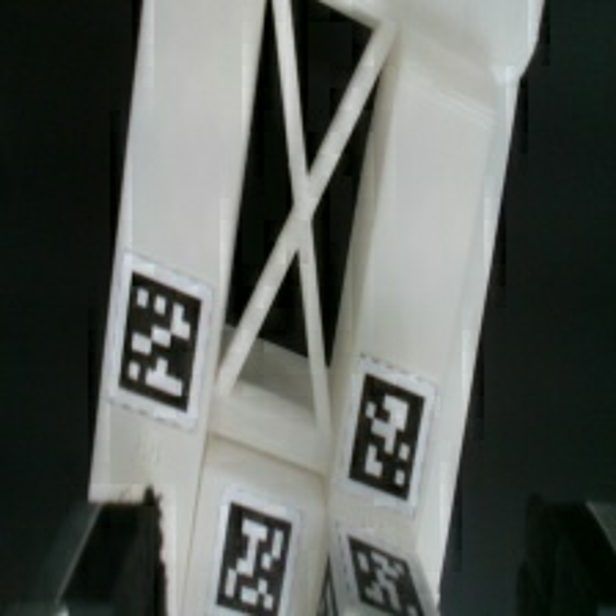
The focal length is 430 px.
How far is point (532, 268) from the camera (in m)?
0.234
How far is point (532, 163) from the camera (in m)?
0.229
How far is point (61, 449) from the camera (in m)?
0.225
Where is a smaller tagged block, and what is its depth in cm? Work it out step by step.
Location: (160, 325)
Opposite edges: (115, 333), (205, 346)
Size in pixels = sqrt((205 - 115)^2 + (346 - 333)^2) = 91 px
Actual size: about 2.5 cm
Distance from the camera = focal length * actual size / size in pixels = 430 * 2.5 / 91 = 11.8 cm
